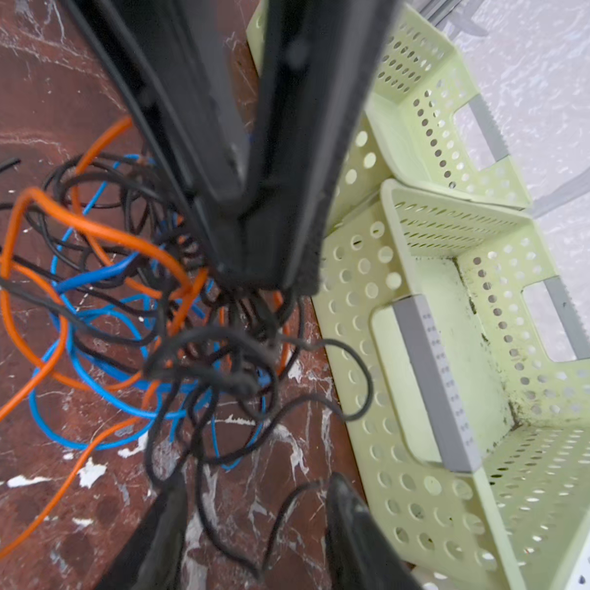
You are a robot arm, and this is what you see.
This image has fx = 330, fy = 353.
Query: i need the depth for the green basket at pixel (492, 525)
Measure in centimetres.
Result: The distance between the lens and the green basket at pixel (492, 525) is 14.6 centimetres.
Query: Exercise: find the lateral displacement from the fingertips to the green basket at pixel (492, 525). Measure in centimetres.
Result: Taken left-right from the claw, the green basket at pixel (492, 525) is located 10.5 centimetres to the right.
